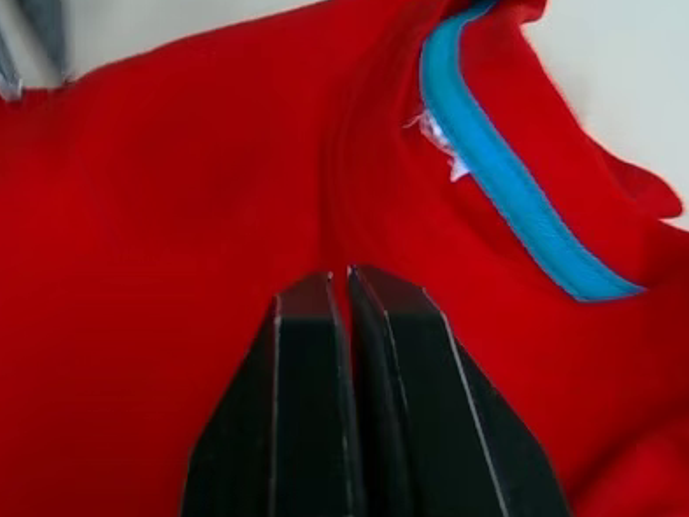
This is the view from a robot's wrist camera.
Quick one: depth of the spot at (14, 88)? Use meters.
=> Maybe 0.147m.
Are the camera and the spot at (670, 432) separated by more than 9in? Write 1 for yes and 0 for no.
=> 0
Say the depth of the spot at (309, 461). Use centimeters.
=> The camera is 6.0cm from the spot at (309, 461).
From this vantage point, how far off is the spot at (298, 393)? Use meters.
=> It's about 0.066m away.
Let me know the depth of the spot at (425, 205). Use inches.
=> Around 7.0in.
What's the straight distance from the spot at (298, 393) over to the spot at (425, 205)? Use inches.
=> roughly 4.6in
